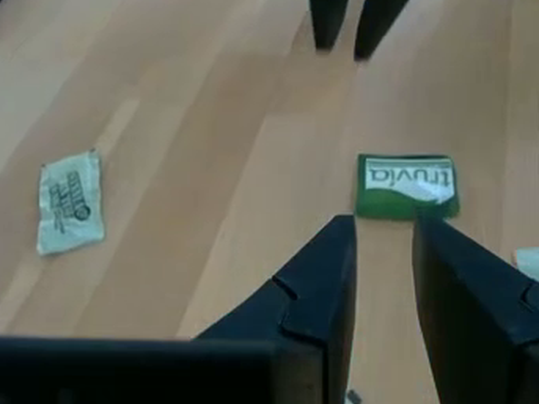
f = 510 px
1. what is distance of the green packet seen at (407, 186) to the camera
Tell me briefly.
Close to 269 millimeters.
2. Estimate the physical length of the green packet seen at (407, 186) from the picture. Tell me briefly.
53 millimeters or so.
